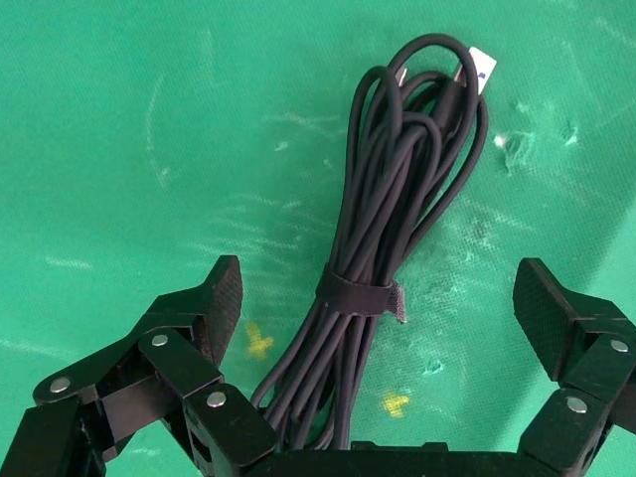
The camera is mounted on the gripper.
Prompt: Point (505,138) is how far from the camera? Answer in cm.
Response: ~16.1 centimeters

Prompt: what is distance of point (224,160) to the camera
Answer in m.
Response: ~0.175 meters

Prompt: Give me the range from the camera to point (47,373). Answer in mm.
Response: ~200 millimeters

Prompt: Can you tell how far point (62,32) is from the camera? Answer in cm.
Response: ~17.3 centimeters

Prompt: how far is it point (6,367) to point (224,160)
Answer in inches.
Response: ~5.4 inches

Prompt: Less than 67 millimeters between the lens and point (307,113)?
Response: No

